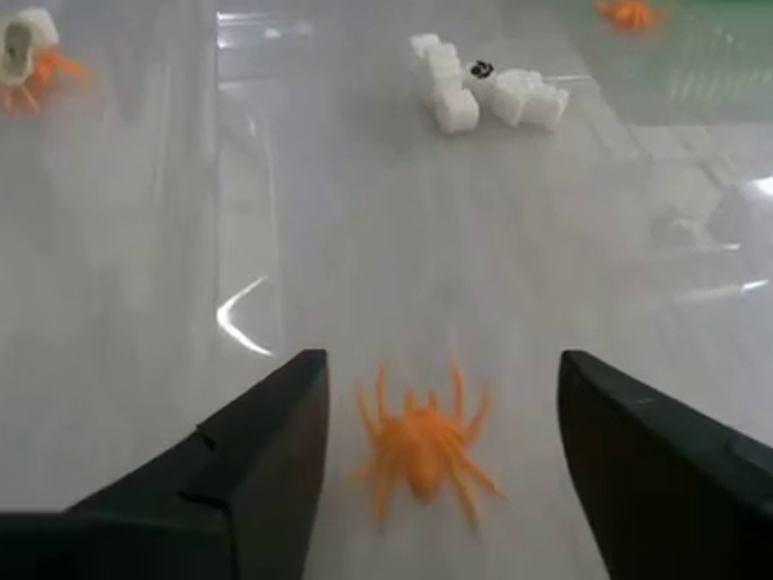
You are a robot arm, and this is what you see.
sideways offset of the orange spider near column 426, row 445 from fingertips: 0.005 meters to the left
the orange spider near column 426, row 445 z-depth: 0.118 meters
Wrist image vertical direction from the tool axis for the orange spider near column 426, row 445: Down
